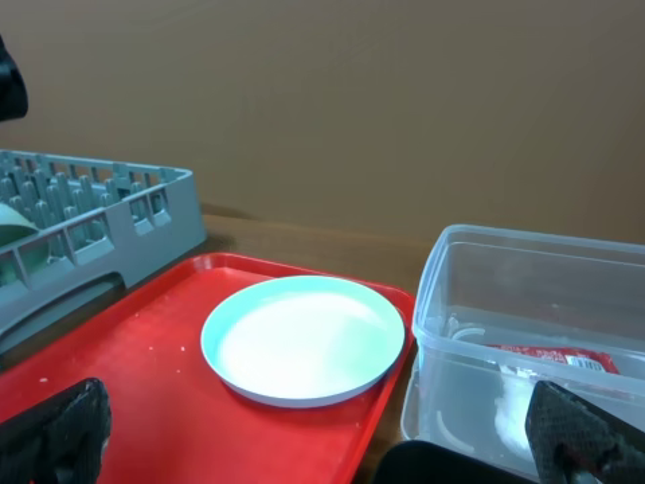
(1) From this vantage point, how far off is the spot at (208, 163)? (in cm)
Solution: 69.9
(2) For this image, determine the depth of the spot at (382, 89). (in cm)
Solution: 55.4
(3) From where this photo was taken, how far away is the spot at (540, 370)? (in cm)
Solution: 23.4
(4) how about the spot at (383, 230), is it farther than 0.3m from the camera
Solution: yes
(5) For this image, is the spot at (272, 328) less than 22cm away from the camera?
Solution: no
